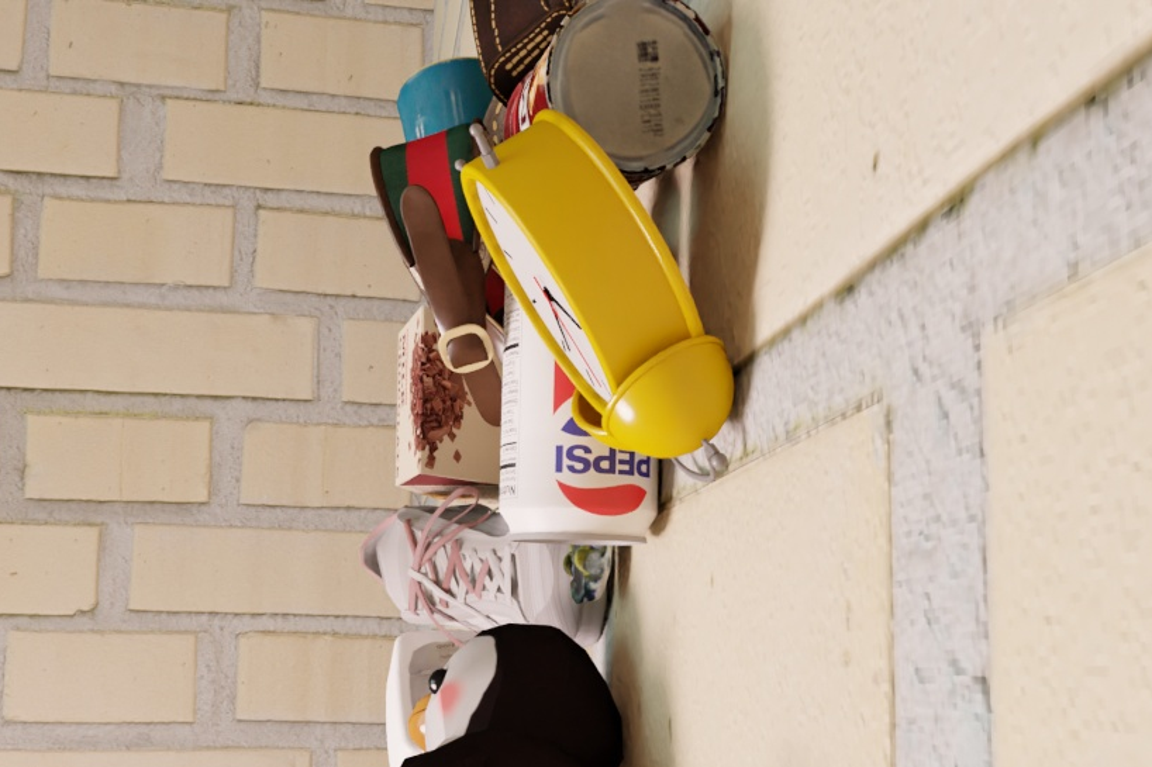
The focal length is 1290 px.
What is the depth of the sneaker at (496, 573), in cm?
75.5
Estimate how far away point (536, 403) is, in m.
0.538
